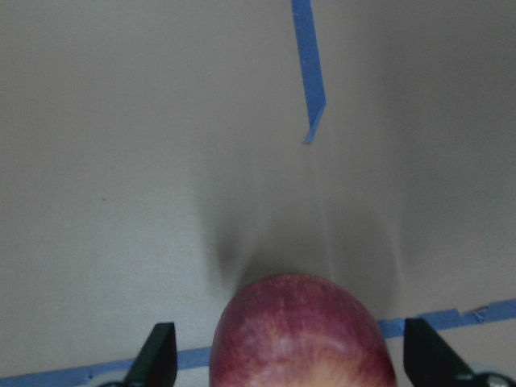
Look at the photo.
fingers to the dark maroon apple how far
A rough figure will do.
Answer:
The gap from the gripper tips to the dark maroon apple is around 3 centimetres.
